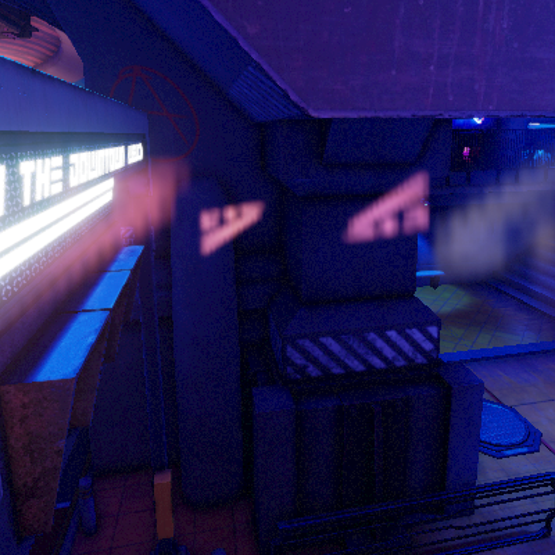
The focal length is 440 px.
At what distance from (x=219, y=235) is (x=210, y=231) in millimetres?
204

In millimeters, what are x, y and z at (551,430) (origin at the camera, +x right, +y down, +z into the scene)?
(6567, 3592, 10884)

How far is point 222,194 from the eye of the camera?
8930mm

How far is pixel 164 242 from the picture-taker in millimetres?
9219

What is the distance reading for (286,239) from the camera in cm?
897

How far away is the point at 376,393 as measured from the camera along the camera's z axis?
26.0 feet

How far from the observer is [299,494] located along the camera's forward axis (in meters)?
8.15

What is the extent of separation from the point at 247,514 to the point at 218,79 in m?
7.98

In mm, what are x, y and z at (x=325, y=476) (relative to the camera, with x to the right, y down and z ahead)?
(847, 3353, 8130)

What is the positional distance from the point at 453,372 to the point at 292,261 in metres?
3.57

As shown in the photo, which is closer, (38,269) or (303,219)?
(38,269)

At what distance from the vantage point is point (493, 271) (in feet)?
67.6

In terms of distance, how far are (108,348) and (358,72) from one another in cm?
319

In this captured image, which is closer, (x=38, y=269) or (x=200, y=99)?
(x=38, y=269)

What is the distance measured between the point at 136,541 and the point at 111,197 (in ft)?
24.4

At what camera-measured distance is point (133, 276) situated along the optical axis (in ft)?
10.3

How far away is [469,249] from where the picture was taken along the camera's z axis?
20062mm

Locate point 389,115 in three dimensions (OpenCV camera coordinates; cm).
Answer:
(110, -160, 414)

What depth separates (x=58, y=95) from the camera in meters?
2.02

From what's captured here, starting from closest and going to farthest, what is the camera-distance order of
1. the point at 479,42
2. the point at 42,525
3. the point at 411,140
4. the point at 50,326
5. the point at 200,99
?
1. the point at 42,525
2. the point at 50,326
3. the point at 479,42
4. the point at 411,140
5. the point at 200,99

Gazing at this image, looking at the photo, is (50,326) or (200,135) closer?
(50,326)

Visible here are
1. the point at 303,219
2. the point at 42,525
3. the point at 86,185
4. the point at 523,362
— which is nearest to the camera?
the point at 42,525

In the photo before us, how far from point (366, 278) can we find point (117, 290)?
6150 mm
